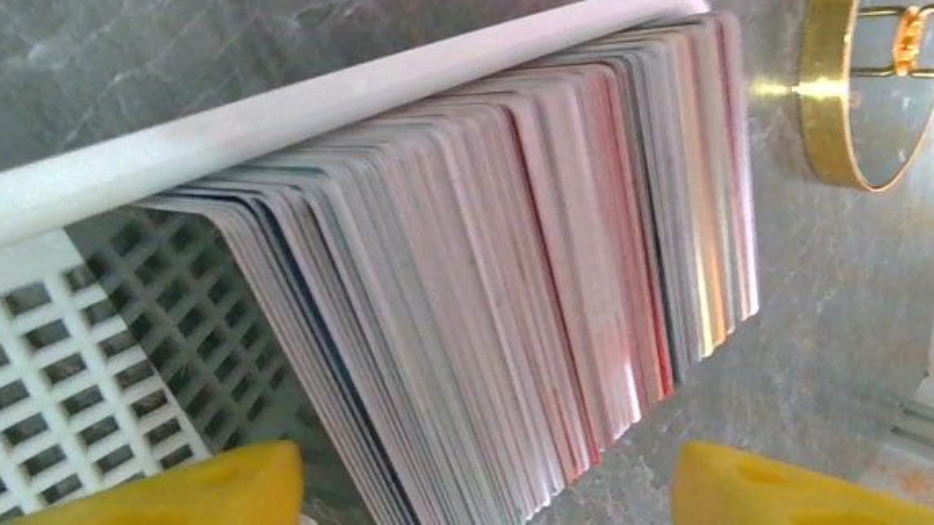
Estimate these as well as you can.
<question>Is it true that the thin flat plastic credit cards @ (516,305) is within 28 mm of the gripper's pointing axis?</question>
<answer>yes</answer>
<question>If the robot picked up the thin flat plastic credit cards @ (516,305), which way would it have to carry it in the image to reach the long white slotted plastic tray @ (337,90), down or up?</question>
<answer>up</answer>
<question>From the camera's view, to reach the long white slotted plastic tray @ (337,90), which way must the thin flat plastic credit cards @ (516,305) travel horizontally?</question>
<answer>left</answer>
<question>would the gripper's fingertips end up short of the thin flat plastic credit cards @ (516,305) after going 50 mm forward?</question>
<answer>no</answer>
